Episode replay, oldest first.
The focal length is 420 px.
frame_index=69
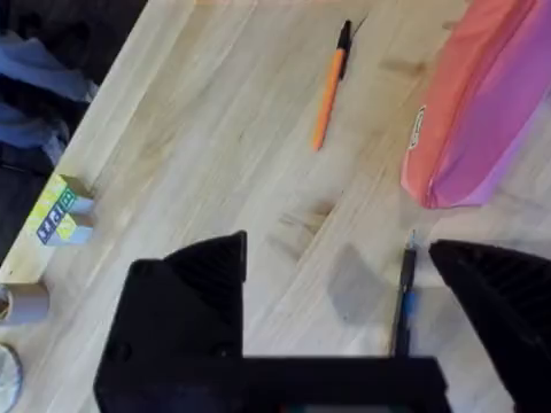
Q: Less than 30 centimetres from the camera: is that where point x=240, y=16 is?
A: No
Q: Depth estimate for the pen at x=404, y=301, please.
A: 40.0 centimetres
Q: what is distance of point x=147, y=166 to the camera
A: 55.2 centimetres
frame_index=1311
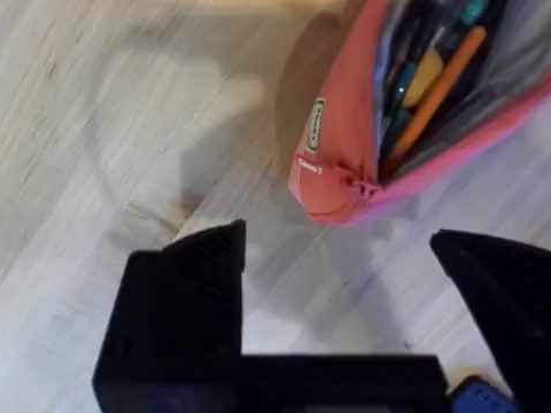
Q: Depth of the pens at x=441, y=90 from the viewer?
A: 28.4 centimetres
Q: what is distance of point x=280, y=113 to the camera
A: 32.0 centimetres
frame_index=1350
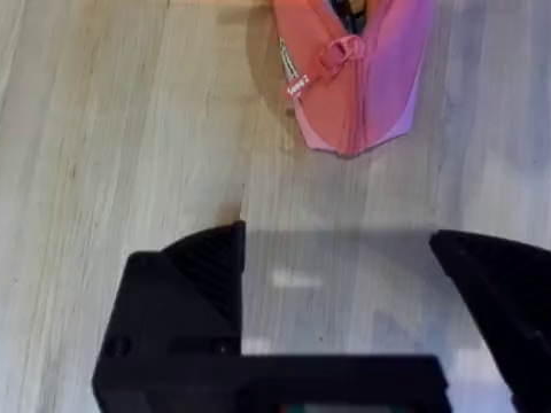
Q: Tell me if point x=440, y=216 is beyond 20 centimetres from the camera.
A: Yes
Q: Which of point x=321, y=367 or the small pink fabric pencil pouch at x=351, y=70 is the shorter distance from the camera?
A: Point x=321, y=367
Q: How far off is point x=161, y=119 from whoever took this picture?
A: 33.8 centimetres
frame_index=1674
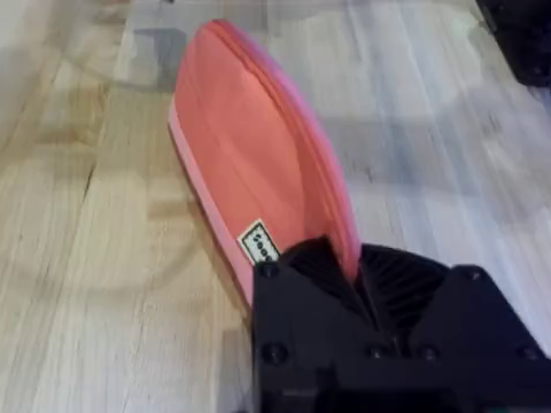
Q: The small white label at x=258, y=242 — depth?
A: 21.1 centimetres
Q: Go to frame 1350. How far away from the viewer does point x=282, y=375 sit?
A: 10.4 centimetres
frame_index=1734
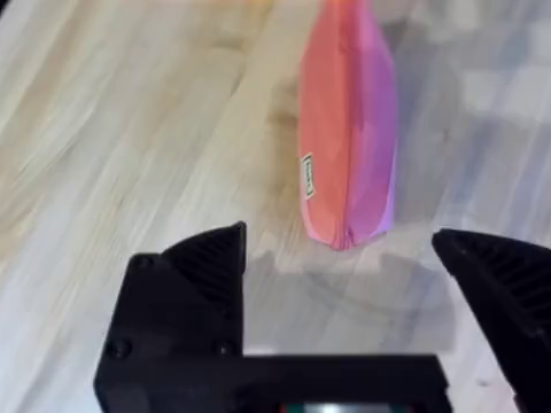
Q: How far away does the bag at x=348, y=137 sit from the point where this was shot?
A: 32.6 centimetres
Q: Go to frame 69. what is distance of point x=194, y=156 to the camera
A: 52.2 centimetres
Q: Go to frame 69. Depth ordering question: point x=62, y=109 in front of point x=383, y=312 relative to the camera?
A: No
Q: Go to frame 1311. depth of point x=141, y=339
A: 12.4 centimetres
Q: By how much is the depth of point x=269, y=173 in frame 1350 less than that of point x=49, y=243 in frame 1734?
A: 9.3 centimetres
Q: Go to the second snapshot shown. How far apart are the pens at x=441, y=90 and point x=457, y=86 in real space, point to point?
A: 1.2 centimetres
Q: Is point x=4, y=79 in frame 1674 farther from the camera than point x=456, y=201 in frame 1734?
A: No
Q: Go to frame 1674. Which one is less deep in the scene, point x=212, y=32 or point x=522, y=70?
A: Point x=212, y=32
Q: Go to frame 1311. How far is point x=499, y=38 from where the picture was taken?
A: 27.6 centimetres
